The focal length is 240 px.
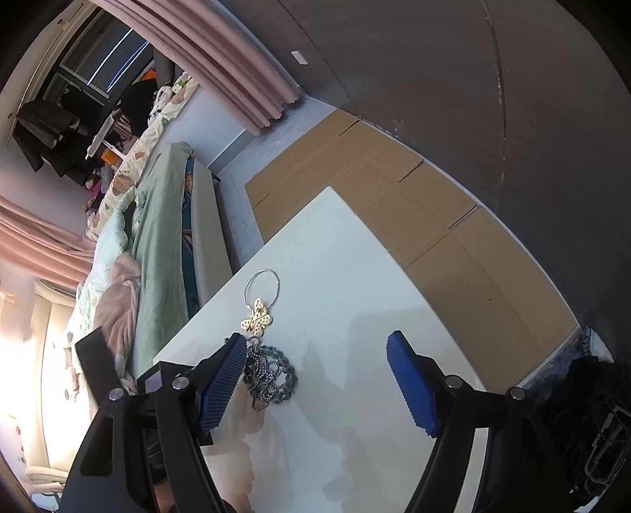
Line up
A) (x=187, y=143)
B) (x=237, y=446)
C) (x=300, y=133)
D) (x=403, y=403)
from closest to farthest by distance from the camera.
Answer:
1. (x=403, y=403)
2. (x=237, y=446)
3. (x=300, y=133)
4. (x=187, y=143)

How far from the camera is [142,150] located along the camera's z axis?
1182mm

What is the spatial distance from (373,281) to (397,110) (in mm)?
715

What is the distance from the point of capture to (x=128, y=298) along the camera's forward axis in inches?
20.74

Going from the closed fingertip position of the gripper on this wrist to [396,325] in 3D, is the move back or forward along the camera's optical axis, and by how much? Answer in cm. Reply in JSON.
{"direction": "forward", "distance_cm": 5.1}

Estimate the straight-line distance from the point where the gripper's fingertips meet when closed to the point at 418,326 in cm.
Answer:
8.7

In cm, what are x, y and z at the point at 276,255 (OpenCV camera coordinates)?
(-4.6, -1.8, 28.2)

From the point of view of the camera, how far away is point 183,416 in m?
0.057

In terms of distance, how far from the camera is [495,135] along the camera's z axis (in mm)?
339

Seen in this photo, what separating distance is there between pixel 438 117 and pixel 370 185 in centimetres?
37.0

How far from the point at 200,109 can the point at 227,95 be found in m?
0.256

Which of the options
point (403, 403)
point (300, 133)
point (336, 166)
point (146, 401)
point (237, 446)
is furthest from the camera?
point (300, 133)

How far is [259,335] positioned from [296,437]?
0.116 metres

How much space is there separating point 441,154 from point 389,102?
24.5 centimetres

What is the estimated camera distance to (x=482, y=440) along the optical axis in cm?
10.8

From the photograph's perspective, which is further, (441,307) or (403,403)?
(441,307)

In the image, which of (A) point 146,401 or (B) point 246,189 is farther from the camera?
(B) point 246,189

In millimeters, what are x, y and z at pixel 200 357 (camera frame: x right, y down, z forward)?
(-162, 123, 298)

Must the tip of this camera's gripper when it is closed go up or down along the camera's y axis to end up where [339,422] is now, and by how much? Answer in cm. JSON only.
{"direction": "down", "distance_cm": 9.2}

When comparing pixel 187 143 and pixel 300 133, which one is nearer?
pixel 300 133

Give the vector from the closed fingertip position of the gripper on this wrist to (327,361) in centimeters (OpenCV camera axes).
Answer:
(0.9, 4.3, 7.4)

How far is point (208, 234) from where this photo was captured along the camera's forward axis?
2.982 feet

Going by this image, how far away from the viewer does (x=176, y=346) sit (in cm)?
34.2

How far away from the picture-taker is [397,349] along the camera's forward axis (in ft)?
0.309

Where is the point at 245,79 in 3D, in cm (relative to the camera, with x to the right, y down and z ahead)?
(-40.5, -110.2, 103.9)

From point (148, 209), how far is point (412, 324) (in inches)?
40.47

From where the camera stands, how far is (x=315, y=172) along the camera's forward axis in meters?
1.000
